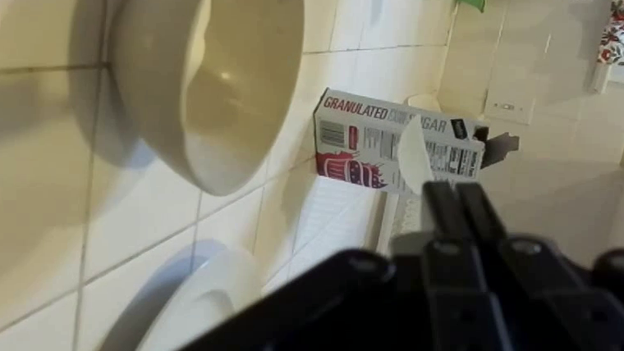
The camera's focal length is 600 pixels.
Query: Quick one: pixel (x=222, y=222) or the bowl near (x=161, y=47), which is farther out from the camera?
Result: pixel (x=222, y=222)
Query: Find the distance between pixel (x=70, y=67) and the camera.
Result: 10.1 in
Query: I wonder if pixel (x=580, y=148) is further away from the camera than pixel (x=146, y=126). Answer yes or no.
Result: yes
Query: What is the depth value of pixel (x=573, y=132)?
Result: 55.4 in
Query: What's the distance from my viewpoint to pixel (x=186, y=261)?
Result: 16.1 in
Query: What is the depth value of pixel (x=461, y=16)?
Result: 55.1 in
